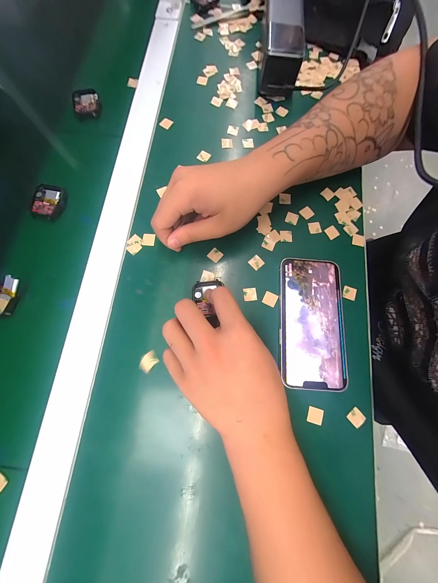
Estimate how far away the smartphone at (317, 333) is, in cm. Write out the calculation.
Edge pixels: (313, 260), (313, 389)
True size parallel to the image plane ≈ 14.7 cm
Size in pixels = 389 − 260 = 129 px
Focal length ≈ 210 px
Distance from the camera = focal length × true size ÷ size in pixels = 210 × 14.7 ÷ 129 = 23.9 cm
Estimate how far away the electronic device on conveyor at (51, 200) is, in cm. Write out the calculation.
Edge pixels: (54, 186), (46, 219)
True size parallel to the image plane ≈ 4.3 cm
Size in pixels = √((54 − 46)² + (219 − 186)²) = 34 px
Distance from the camera = focal length × true size ÷ size in pixels = 210 × 4.3 ÷ 34 = 26.6 cm
